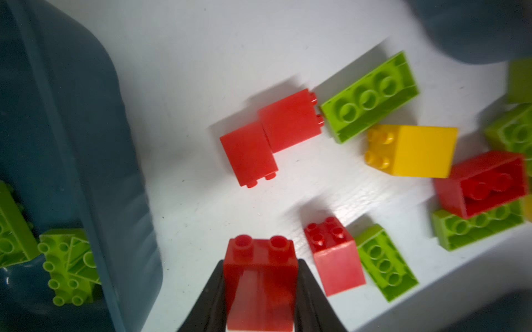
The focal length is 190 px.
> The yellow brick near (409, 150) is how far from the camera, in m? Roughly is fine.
Roughly 0.12m
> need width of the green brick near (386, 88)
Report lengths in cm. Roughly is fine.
Roughly 3cm
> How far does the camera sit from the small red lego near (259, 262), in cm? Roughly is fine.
Roughly 8cm
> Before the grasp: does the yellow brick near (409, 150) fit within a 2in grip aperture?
Yes
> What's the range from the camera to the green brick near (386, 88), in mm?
Roughly 135mm
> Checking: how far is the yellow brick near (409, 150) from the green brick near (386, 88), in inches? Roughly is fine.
Roughly 2in
